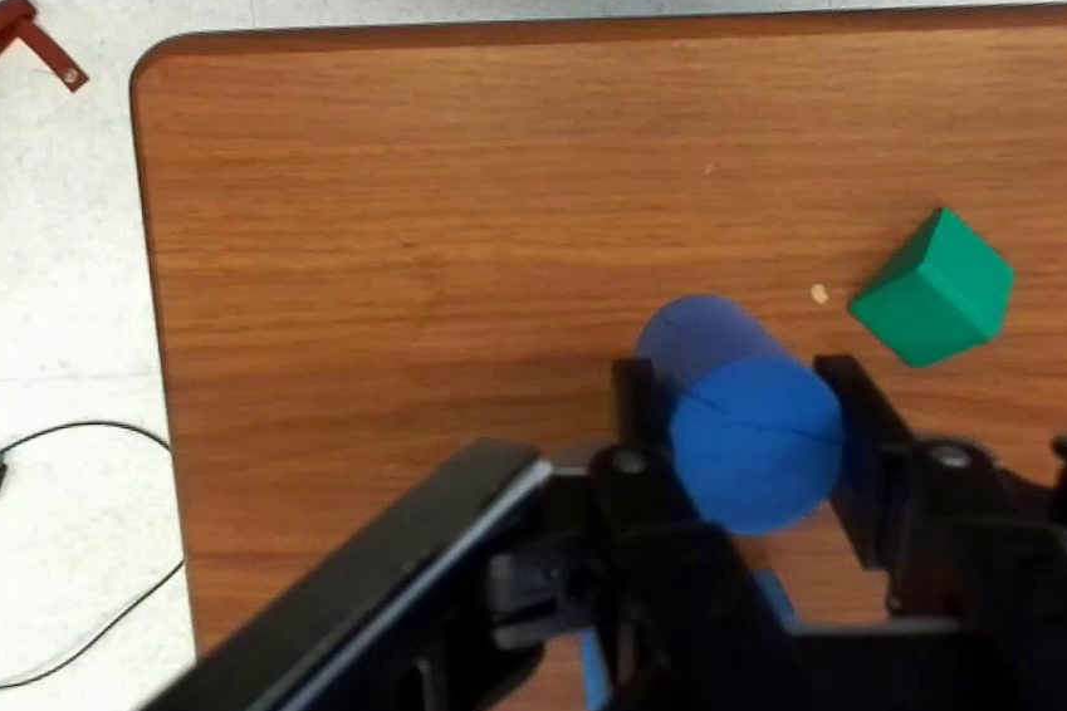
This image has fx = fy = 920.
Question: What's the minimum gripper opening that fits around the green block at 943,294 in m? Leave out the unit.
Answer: 0.039

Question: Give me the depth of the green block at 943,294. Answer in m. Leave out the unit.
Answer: 0.245

